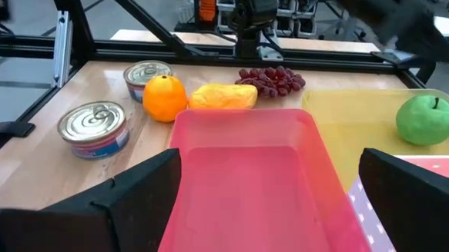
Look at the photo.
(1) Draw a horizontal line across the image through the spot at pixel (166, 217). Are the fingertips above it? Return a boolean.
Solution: true
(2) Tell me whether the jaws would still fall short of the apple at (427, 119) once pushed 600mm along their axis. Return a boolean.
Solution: false
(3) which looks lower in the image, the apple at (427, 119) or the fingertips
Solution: the fingertips
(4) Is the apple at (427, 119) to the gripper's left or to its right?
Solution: right
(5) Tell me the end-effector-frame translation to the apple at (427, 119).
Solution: right: 266mm / down: 84mm / forward: 254mm
